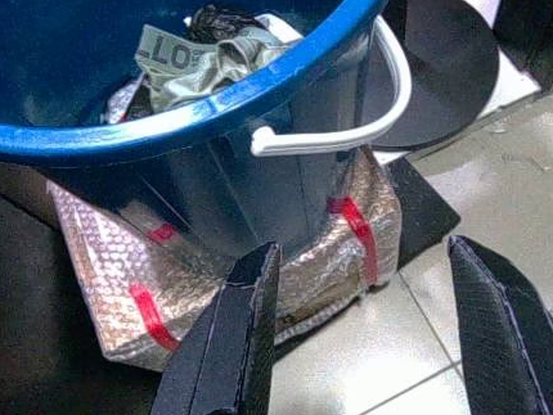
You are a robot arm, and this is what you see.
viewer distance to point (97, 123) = 50.1 cm
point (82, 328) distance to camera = 50.8 cm
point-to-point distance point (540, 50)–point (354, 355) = 53.4 cm
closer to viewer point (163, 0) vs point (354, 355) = point (163, 0)
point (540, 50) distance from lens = 77.6 cm
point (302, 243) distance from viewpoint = 47.1 cm
